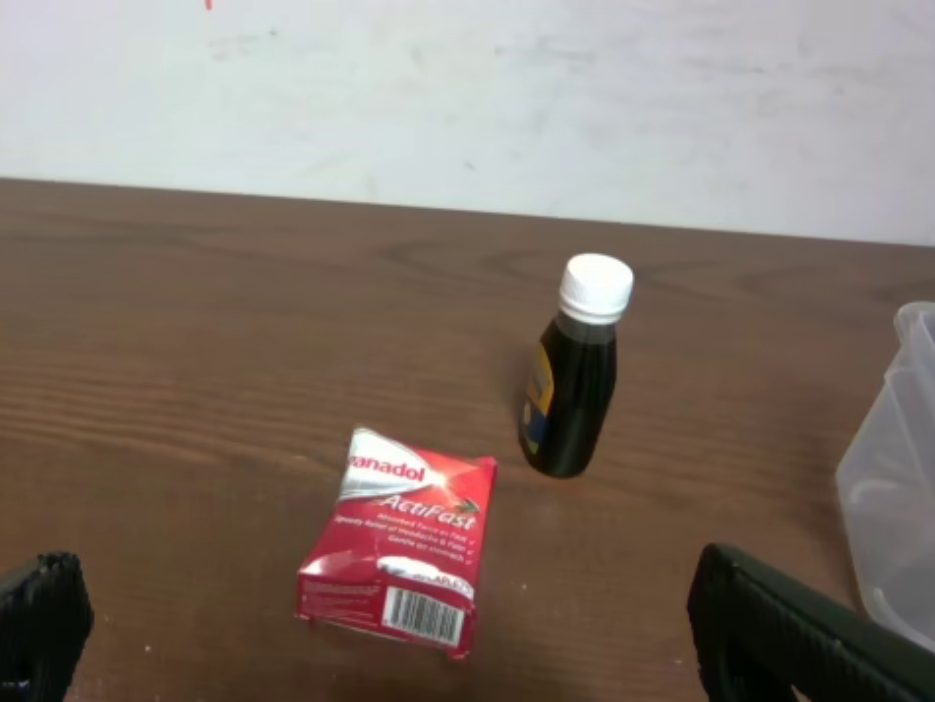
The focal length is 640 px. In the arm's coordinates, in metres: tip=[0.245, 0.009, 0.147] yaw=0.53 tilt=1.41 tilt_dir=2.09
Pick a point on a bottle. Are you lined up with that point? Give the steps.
Bottle: pixel (576, 374)
Going straight down, the gripper lands: below the picture
Gap right in the picture ≈ 0.098 m
Gap up in the picture ≈ 0.172 m
Picture right, in the arm's axes = (cos(yaw), sin(yaw)) = (cos(0.53), sin(0.53)) = (0.863, 0.506)
Picture up, in the arm's axes = (-sin(yaw), cos(yaw)) = (-0.506, 0.863)
Move = gap right · picture right + gap up · picture up = 0.098 · (0.863, 0.506) + 0.172 · (-0.506, 0.863) = (-0.002, 0.198) m
Target = tip + move = (0.245, 0.009) + (-0.002, 0.198) = (0.243, 0.207) m
Distance to move = √((-0.002)² + 0.198²) = 0.198 m
Lined up (within 0.02 m)? 0.198 ≥ 0.02, so no
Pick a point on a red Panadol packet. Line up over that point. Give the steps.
Red Panadol packet: pixel (395, 541)
Going straight down, the gripper lands: below the picture
Gap right in the picture ≈ 0.016 m
Gap up in the picture ≈ 0.103 m
Picture right, in the arm's axes = (cos(yaw), sin(yaw)) = (cos(0.53), sin(0.53)) = (0.863, 0.506)
Picture up, in the arm's axes = (-sin(yaw), cos(yaw)) = (-0.506, 0.863)
Move = gap right · picture right + gap up · picture up = 0.016 · (0.863, 0.506) + 0.103 · (-0.506, 0.863) = (-0.038, 0.097) m
Target = tip + move = (0.245, 0.009) + (-0.038, 0.097) = (0.207, 0.106) m
Distance to move = √((-0.038)² + 0.097²) = 0.104 m
Lined up already (within 0.02 m)? 0.104 ≥ 0.02, so no
